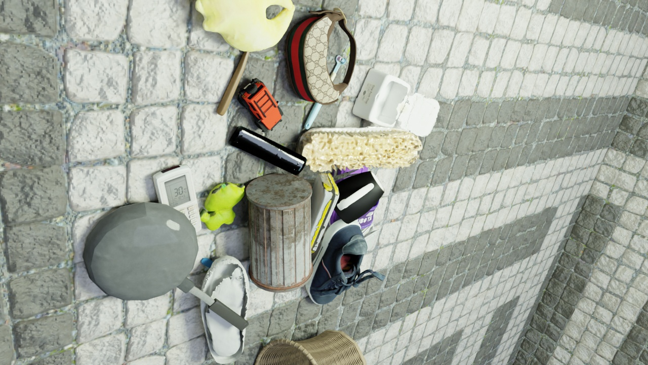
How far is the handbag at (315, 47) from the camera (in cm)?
83.5
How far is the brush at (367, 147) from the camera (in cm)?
94.9
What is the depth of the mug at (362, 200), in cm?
93.9
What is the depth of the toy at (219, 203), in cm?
84.1
